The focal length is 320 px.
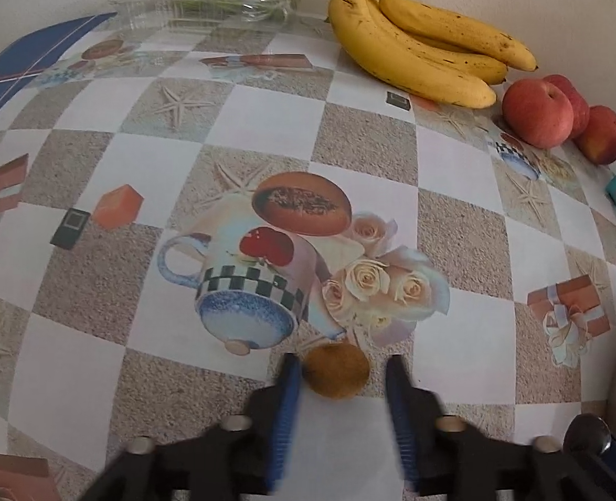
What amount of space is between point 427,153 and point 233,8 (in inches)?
8.77

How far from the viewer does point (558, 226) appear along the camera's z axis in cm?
20.0

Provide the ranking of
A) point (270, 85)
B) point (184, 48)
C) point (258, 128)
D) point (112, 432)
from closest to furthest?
point (112, 432), point (258, 128), point (270, 85), point (184, 48)

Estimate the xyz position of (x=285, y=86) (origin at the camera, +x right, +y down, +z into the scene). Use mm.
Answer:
(-19, -121, 217)

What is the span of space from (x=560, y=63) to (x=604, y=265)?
0.280m

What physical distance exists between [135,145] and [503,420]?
26.6 cm

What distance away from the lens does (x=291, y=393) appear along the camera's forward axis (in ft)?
0.321

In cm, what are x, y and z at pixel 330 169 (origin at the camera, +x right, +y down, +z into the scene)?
(1.3, -4.7, 18.4)

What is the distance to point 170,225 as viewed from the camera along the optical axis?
0.155 metres

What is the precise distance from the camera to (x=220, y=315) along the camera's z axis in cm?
13.8

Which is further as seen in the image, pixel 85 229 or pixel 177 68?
pixel 177 68

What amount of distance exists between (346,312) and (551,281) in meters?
0.149

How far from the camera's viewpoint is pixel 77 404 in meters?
0.107

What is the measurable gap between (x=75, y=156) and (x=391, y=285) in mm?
213

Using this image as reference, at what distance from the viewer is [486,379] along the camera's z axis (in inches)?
5.44

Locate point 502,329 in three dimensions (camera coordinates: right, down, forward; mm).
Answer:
(108, 43, 152)

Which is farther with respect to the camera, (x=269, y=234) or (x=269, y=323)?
(x=269, y=234)

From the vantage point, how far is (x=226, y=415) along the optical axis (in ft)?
0.388

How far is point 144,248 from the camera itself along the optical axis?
0.483ft

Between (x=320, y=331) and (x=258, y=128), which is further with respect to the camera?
(x=258, y=128)

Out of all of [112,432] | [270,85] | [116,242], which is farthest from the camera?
[270,85]

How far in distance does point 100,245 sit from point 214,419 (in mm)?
105

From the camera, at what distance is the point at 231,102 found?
0.201m
